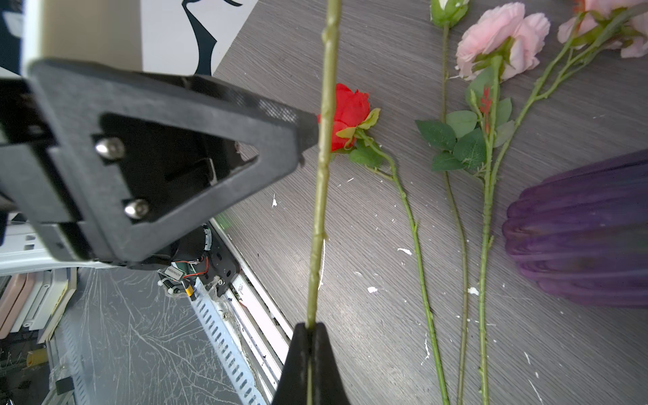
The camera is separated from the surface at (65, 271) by 586 millimetres.
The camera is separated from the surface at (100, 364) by 486 millimetres.
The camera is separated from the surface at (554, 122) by 238 millimetres.
